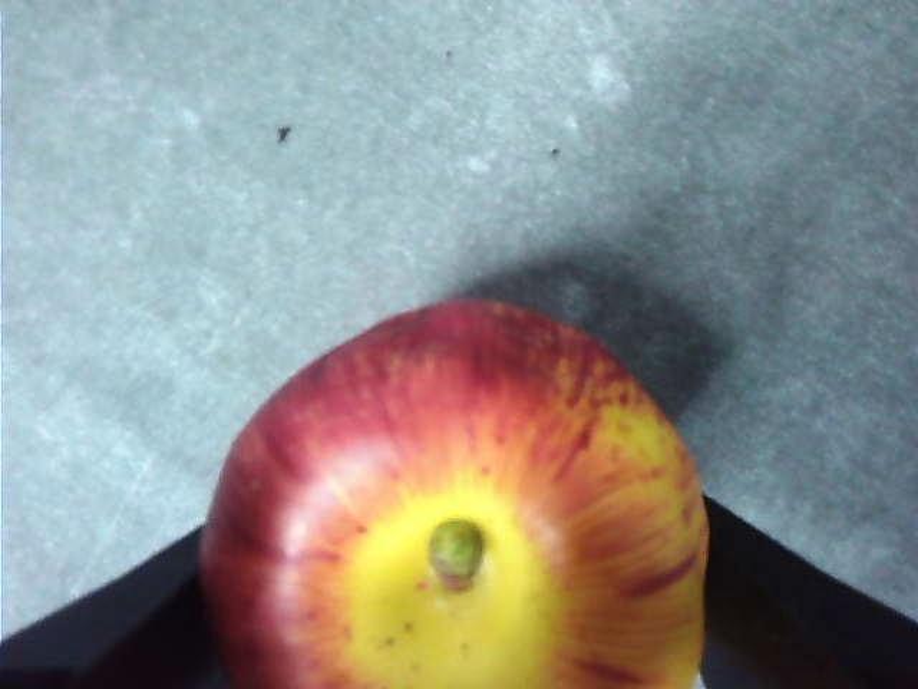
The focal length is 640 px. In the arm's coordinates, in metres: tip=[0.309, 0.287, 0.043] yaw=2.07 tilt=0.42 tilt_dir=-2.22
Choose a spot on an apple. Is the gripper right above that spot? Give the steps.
Apple: at (459, 518)
Going straight down, the gripper lands at: (475, 497)
Error right in the picture ≈ 0.006 m (measured parallel to the ground, though from here the point appears left of the landing spot)
Error up in the picture ≈ 0.009 m (measured parallel to the ground, though from here the point appears below the landing spot)
Picture right, in the arm's axes = (cos(yaw), sin(yaw)) = (cos(2.07), sin(2.07)) = (-0.479, 0.878)
Picture up, in the arm's axes = (-sin(yaw), cos(yaw)) = (-0.878, -0.479)
Move = error right × picture right + error up × picture up = 0.006 × (-0.479, 0.878) + 0.009 × (-0.878, -0.479) = (-0.011, 0.001) m
New position = tip + move = (0.309, 0.287) + (-0.011, 0.001) = (0.298, 0.288) m
Length of the move = √((-0.011)² + 0.001²) = 0.011 m
Lined up (within 0.02 m)? 0.011 < 0.02, so yes
